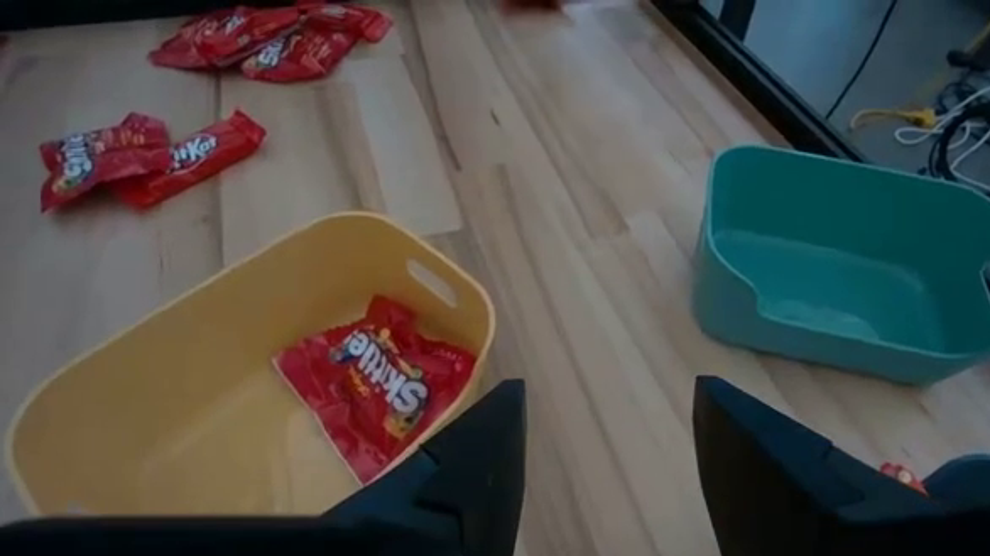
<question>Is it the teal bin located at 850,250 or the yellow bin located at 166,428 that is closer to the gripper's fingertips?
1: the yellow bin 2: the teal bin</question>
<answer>1: the yellow bin</answer>
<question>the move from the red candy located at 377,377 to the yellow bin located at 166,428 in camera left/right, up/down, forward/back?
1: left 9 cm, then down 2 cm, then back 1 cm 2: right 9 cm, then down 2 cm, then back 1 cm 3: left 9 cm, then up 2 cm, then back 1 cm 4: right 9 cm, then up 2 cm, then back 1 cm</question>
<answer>1: left 9 cm, then down 2 cm, then back 1 cm</answer>
